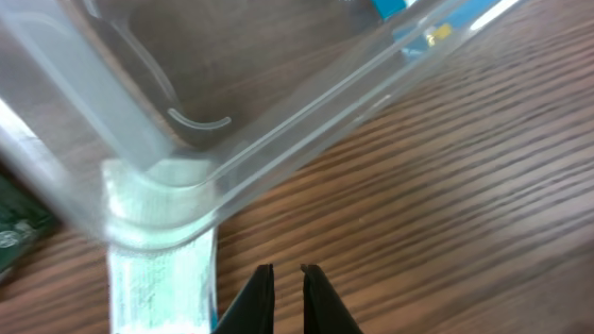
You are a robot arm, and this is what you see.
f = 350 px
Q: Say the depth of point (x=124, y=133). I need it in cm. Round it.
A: 18 centimeters
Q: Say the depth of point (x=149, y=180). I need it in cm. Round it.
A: 18 centimeters
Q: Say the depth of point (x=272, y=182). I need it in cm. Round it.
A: 19 centimeters
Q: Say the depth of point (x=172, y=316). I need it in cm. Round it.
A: 17 centimeters
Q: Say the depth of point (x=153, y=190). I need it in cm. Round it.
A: 18 centimeters
